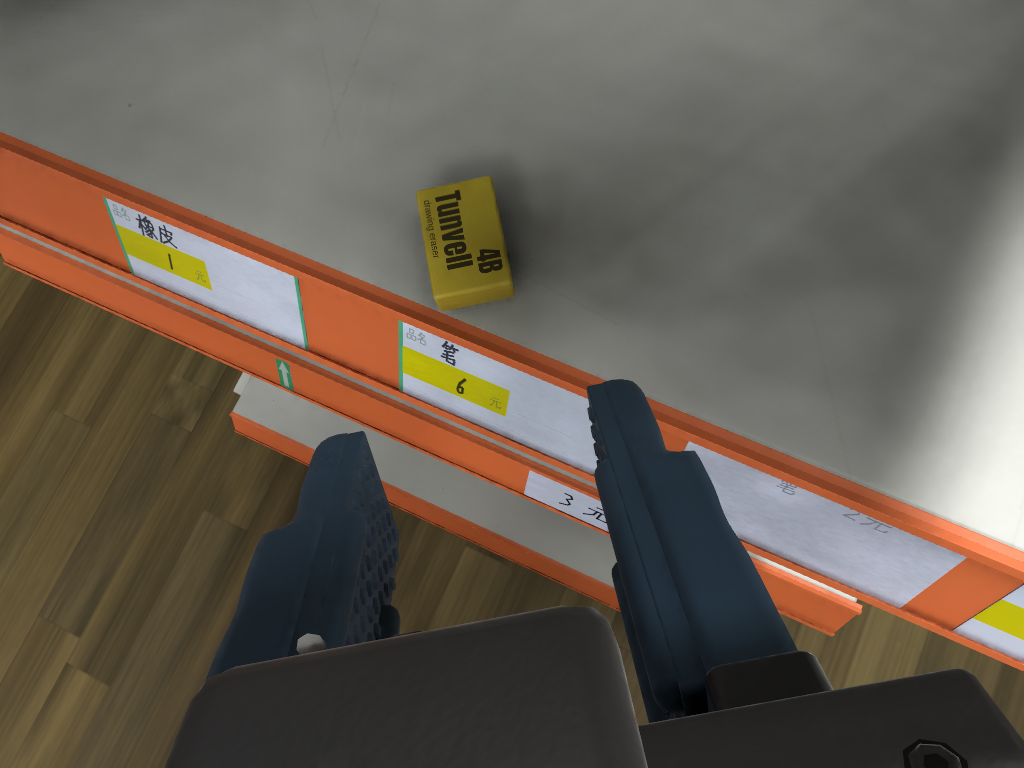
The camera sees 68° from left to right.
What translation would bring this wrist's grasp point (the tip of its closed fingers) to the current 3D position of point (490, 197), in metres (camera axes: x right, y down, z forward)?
(-0.001, -0.071, 0.062)

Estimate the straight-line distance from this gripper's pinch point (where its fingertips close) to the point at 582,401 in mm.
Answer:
69

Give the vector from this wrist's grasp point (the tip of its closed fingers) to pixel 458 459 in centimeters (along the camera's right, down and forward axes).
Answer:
(-3.5, 4.0, 40.7)

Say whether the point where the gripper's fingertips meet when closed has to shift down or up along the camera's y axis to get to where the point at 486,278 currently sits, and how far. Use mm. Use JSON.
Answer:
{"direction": "up", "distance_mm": 47}

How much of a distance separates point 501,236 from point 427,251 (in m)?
0.022

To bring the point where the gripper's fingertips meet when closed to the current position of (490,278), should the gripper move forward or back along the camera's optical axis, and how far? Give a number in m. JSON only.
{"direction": "forward", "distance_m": 0.056}

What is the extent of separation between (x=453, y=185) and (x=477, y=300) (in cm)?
3.5

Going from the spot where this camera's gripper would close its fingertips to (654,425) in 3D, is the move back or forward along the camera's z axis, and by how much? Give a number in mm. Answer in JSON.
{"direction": "back", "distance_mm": 24}

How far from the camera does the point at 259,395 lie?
1051 mm

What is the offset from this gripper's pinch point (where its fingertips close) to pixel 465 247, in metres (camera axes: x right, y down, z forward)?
(-0.008, -0.056, 0.059)

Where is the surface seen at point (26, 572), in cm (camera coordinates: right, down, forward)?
(-75.8, 29.4, 117.3)

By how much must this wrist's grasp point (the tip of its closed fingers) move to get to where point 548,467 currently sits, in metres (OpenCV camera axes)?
(0.031, 0.042, 0.371)

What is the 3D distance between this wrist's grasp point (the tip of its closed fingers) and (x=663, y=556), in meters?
0.061

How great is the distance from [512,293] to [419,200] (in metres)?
0.039

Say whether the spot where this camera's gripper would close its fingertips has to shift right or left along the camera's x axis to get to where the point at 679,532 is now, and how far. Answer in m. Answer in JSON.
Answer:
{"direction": "right", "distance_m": 0.028}

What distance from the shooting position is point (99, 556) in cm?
116.9

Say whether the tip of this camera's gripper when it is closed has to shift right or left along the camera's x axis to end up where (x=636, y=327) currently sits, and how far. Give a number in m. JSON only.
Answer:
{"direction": "right", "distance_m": 0.041}

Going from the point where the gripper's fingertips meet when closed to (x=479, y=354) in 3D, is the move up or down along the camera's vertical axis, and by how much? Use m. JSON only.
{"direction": "up", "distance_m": 0.025}

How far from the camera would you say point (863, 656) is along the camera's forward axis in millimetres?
1042

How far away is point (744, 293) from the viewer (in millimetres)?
218
